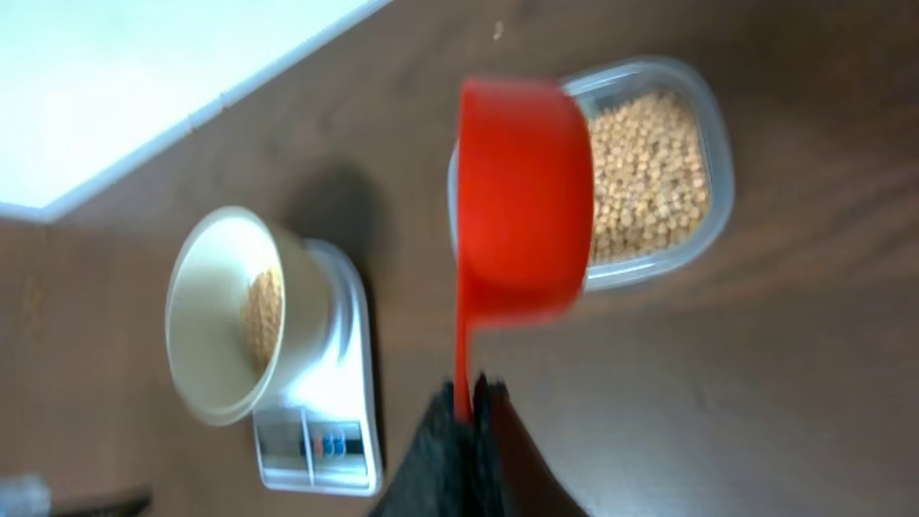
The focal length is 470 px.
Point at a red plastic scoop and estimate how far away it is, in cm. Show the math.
Location: (524, 170)
Endpoints: (456, 249), (587, 251)
Apparent size = √((587 - 456)² + (251 - 249)²) = 131 px
Actual size ≈ 2.6 cm
Depth = focal length × actual size / apparent size = 470 × 2.6 / 131 = 9.3 cm
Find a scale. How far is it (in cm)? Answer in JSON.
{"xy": [318, 444], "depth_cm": 41.5}
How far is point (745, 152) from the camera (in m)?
0.279
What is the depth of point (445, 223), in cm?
39.4
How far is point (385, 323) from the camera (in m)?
0.415
